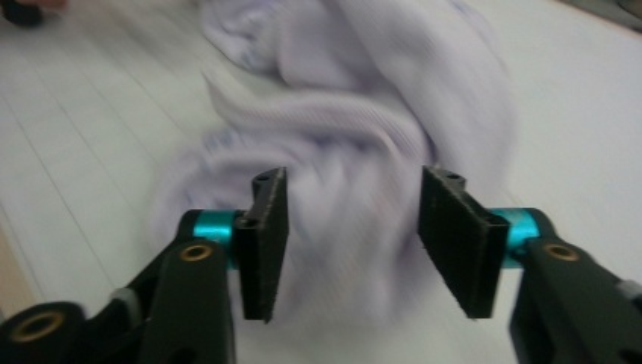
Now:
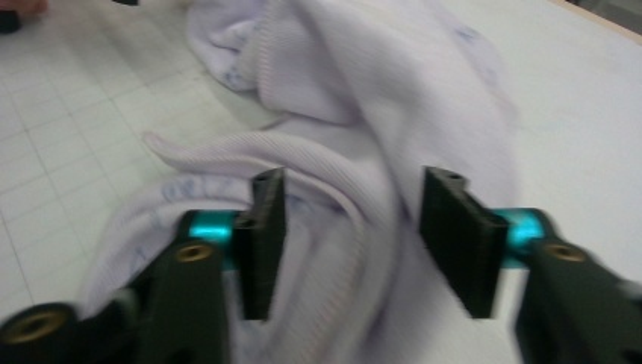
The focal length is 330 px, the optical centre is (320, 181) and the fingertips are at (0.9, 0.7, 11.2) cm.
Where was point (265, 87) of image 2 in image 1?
[286, 58]
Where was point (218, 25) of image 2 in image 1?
[233, 13]
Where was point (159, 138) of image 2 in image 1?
[188, 114]
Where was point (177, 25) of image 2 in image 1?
[191, 19]
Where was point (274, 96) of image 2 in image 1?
[294, 68]
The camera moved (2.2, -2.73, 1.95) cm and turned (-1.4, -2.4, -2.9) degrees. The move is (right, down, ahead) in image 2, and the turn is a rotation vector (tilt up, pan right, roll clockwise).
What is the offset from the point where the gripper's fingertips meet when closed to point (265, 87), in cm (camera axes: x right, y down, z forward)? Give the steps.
Same point in image 1: (286, 58)
Lens distortion: small
With the camera's turn undone = (286, 58) rotated by (1.4, 2.4, 2.9) degrees = (306, 48)
Disparity in x = 306 - 265 = 41 px
Pixels from centre = 306 - 320 = -14 px
Depth = (focal length * move right - pixels from centre * move ahead) / disparity = (330 * 2.2 - (-14) * 1.95) / 41 = (726 - (-27.3)) / 41 = 753.3 / 41 = 18.4 cm
Right of the camera = (x - centre x) * depth / focal length = (265 - 320) * 18.4 / 330 = -3.1 cm
Down from the camera = (y - centre y) * depth / focal length = (87 - 181) * 18.4 / 330 = -5.2 cm
Offset = (right, down, depth) - fingertips = (-3.1, -5.2, 18.4) - (0.9, 0.7, 11.2) = (-4.0, -5.9, 7.2) cm
Would the fingertips close on that exact spot? no
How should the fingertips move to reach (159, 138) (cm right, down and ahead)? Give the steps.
Same point in image 1: (188, 114)
Lens distortion: small
With the camera's turn undone = (188, 114) rotated by (1.4, 2.4, 2.9) degrees = (207, 100)
Disparity in x = 207 - 159 = 48 px
Pixels from centre = 207 - 320 = -113 px
Depth = (focal length * move right - pixels from centre * move ahead) / disparity = (330 * 2.2 - (-113) * 1.95) / 48 = (726 - (-220.35)) / 48 = 946.35 / 48 = 19.7 cm
Right of the camera = (x - centre x) * depth / focal length = (159 - 320) * 19.7 / 330 = -9.6 cm
Down from the camera = (y - centre y) * depth / focal length = (138 - 181) * 19.7 / 330 = -2.6 cm
Offset = (right, down, depth) - fingertips = (-9.6, -2.6, 19.7) - (0.9, 0.7, 11.2) = (-10.5, -3.3, 8.5) cm
Would the fingertips close on that exact spot? no
